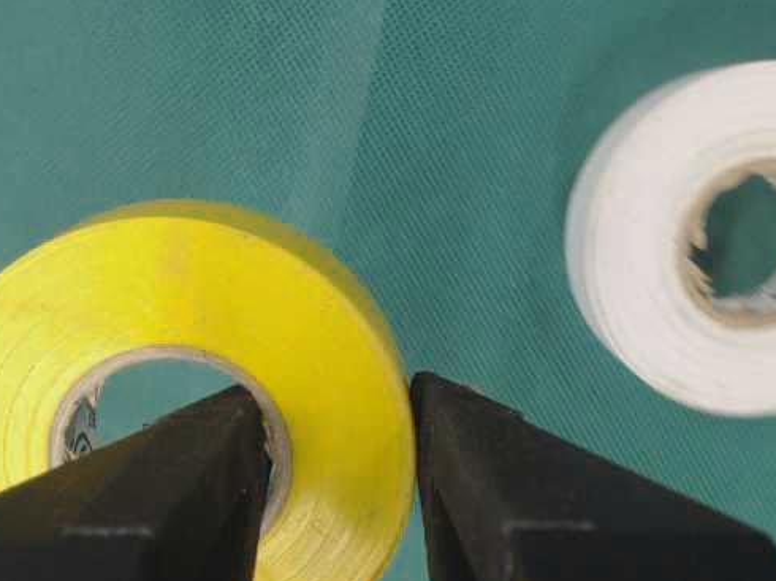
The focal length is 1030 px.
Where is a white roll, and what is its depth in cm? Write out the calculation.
Position in the image: (775, 349)
Opposite edges: (715, 70), (715, 412)
Size in pixels = 412 − 70 = 342 px
True size ≈ 7.4 cm
Distance from the camera = focal length × true size / size in pixels = 1030 × 7.4 / 342 = 22.3 cm
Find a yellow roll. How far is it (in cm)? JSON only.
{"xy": [216, 282], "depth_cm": 13.8}
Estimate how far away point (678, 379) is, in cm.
22.6
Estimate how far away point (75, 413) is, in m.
0.147
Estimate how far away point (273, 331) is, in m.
0.139
